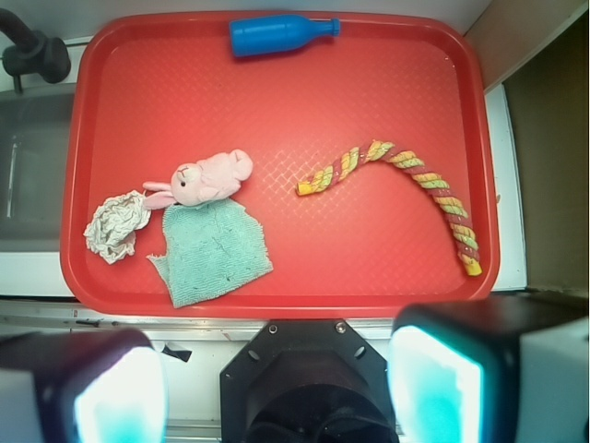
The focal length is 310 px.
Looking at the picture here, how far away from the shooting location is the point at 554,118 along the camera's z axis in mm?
247

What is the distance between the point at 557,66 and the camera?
0.232 meters

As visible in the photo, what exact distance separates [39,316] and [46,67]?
25.2 centimetres

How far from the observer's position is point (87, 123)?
11.57 inches

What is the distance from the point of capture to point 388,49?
308mm

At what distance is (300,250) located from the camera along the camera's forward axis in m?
0.284

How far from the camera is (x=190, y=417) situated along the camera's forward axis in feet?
0.892

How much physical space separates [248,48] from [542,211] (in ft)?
1.068

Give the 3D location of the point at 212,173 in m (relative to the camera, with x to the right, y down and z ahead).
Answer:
(-0.058, -0.045, 0.259)

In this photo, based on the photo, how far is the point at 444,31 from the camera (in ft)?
0.979

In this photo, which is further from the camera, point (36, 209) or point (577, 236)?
point (36, 209)

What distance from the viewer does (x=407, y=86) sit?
0.304 metres

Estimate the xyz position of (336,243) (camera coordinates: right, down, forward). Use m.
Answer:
(0.052, 0.016, 0.285)

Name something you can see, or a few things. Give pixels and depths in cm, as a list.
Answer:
- pink bunny (204, 178): 25.9 cm
- red tray (387, 278): 28.3 cm
- white paper (115, 224): 25.5 cm

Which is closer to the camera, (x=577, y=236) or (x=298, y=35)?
(x=577, y=236)

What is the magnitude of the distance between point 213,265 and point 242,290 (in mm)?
35

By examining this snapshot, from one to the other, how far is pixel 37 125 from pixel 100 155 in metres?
0.090

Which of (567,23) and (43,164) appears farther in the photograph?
(43,164)
